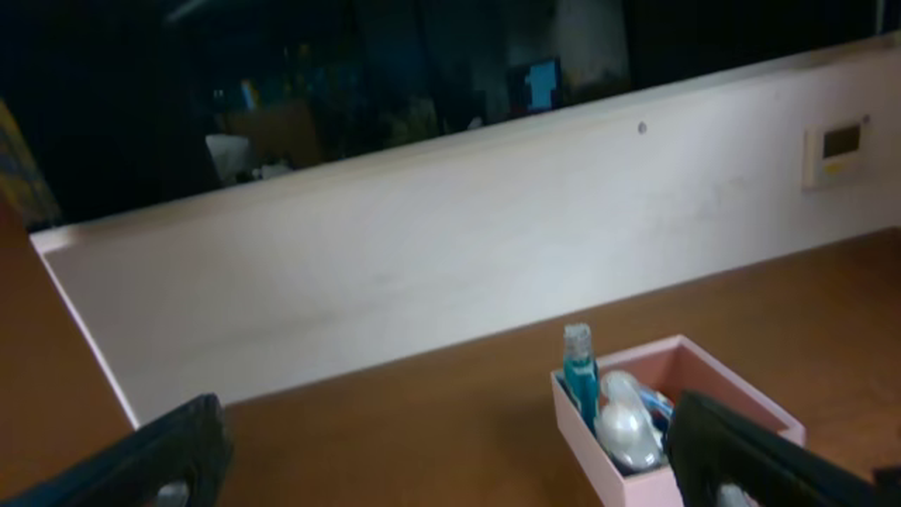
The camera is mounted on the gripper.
Q1. What lateral and vertical jog brings the TCP onto the line toward the bottle at (627,441)? Tell me briefly.
A1. 173mm right and 290mm down to line up with the bottle at (627,441).

Q2. Still short of the bottle at (627,441) after the jaws advance 100mm straight ahead?
A2. Yes

